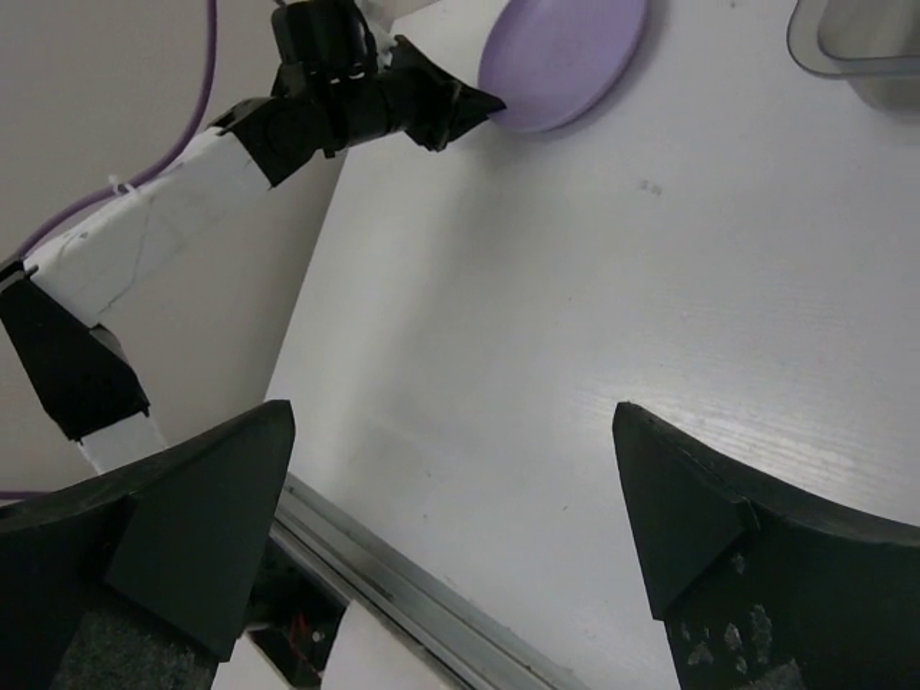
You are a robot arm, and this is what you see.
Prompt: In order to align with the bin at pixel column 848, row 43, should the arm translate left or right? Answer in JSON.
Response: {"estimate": "right"}

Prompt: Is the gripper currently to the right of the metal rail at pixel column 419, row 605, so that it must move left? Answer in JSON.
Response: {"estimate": true}

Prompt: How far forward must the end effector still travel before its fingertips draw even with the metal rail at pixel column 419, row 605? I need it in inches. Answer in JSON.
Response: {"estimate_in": 2.7}

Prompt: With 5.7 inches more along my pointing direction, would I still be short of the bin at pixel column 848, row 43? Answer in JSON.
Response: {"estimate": true}

